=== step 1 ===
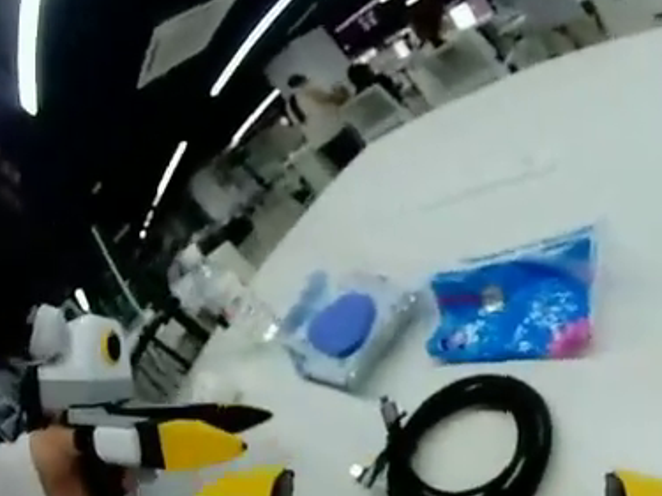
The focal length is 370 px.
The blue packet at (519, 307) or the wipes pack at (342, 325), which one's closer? blue packet
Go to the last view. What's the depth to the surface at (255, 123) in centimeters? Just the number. 503.9
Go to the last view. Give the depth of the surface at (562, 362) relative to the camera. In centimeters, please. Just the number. 17.7
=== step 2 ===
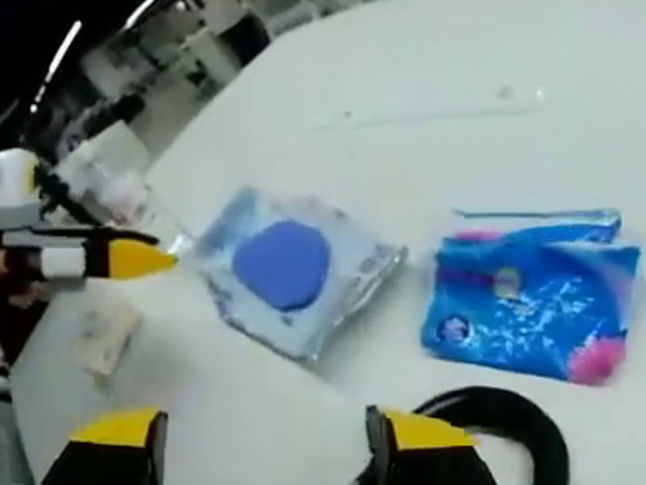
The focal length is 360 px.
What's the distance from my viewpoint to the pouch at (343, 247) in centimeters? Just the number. 28.3
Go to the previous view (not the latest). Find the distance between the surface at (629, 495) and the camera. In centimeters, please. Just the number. 5.5
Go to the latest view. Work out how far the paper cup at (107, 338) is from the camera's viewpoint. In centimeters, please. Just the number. 31.8
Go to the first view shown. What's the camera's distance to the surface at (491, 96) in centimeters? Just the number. 78.7
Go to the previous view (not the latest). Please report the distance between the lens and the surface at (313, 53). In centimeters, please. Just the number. 459.1
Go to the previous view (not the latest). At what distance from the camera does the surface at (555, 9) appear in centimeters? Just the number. 183.5
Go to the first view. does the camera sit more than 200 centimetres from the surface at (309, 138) yes
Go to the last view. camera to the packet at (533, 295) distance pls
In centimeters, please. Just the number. 18.5
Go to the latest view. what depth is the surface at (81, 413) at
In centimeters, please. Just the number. 30.8
